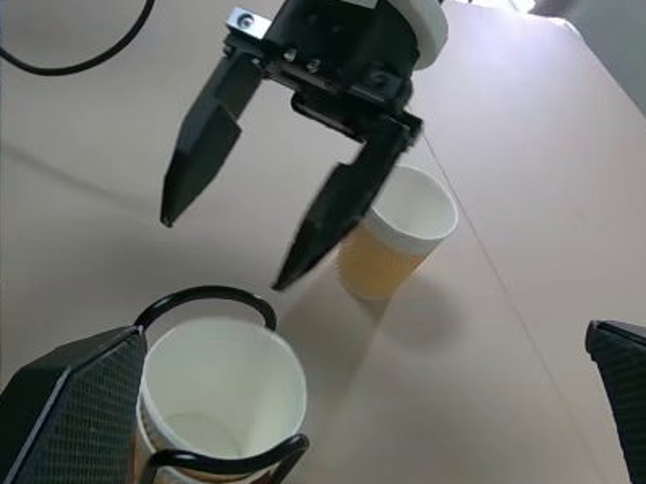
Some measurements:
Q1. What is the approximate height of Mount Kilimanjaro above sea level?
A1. Approximately 5,895 metres

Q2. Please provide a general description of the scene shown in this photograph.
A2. A black two-fingered robotic gripper extends over a pale surface on which a white and tan cup stands. In the foreground, a second cup sits between curved black bars, beside a dark textured gripper pad. Another dark pad is partly visible at the right edge.

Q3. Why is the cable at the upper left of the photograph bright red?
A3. The cable at the upper left is black rather than bright red.

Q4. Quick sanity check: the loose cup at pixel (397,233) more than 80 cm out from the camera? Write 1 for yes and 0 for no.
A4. 0

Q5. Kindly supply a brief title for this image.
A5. Robotic Grippers and Two Cups

